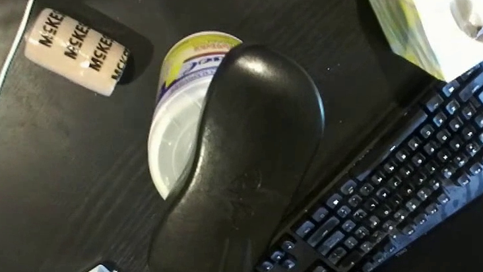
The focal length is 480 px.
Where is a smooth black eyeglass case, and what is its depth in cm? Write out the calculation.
Location: (246, 168)
Edge pixels: (194, 155), (293, 193)
Apparent span = sqrt((293 - 194)^2 + (193 - 155)^2) = 106 px
True span: about 6.3 cm
Distance = focal length * true span / apparent span = 480 * 6.3 / 106 = 28.5 cm
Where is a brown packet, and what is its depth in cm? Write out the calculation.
Location: (78, 52)
Edge pixels: (63, 77), (88, 26)
Apparent span = sqrt((88 - 63)^2 + (77 - 26)^2) = 57 px
True span: about 5.1 cm
Distance = focal length * true span / apparent span = 480 * 5.1 / 57 = 42.9 cm
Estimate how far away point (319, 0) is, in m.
0.494
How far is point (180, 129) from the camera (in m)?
0.309
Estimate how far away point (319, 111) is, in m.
0.279
